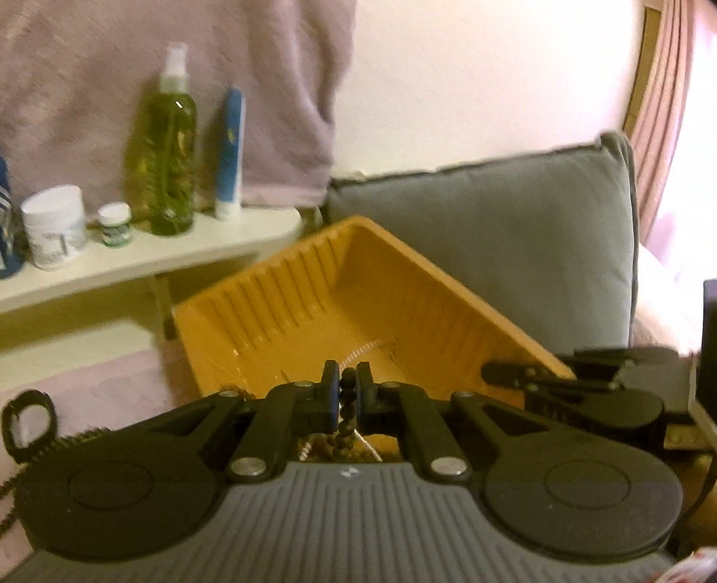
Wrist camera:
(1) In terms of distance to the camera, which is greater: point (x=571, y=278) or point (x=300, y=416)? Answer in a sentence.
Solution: Point (x=571, y=278) is more distant.
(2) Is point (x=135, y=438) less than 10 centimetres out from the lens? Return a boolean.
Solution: True
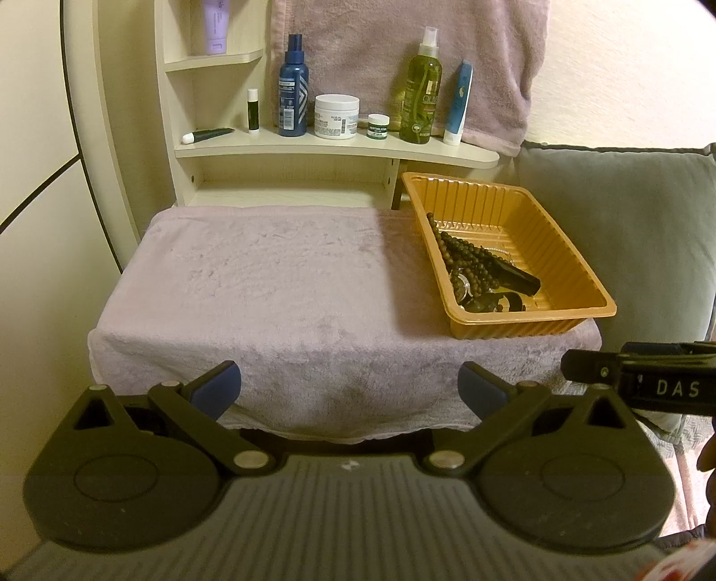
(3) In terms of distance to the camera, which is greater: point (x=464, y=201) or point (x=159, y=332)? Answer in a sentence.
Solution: Point (x=464, y=201) is more distant.
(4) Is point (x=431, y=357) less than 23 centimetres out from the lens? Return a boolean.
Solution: False
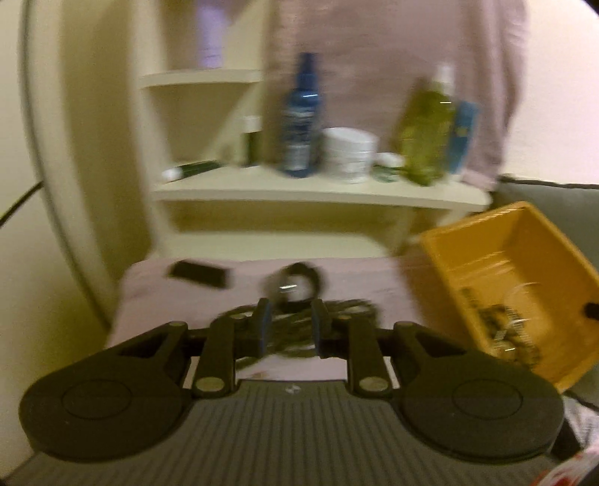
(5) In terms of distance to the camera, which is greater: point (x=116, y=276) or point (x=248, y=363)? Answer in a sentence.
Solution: Point (x=116, y=276) is more distant.
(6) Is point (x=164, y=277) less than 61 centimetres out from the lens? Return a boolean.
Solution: True
